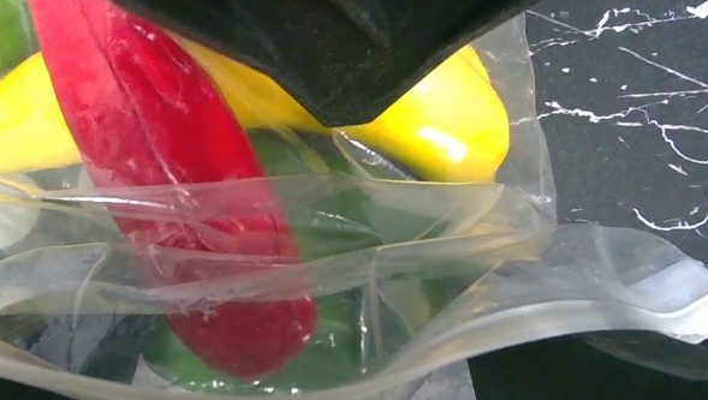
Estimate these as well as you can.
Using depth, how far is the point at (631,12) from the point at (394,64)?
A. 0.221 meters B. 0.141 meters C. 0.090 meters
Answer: B. 0.141 meters
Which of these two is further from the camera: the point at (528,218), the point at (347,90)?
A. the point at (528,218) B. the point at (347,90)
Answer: A. the point at (528,218)
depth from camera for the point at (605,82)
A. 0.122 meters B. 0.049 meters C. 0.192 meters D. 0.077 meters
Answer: C. 0.192 meters
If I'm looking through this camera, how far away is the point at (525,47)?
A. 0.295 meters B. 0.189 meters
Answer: B. 0.189 meters
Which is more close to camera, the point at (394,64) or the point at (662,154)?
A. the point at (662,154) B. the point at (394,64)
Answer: B. the point at (394,64)
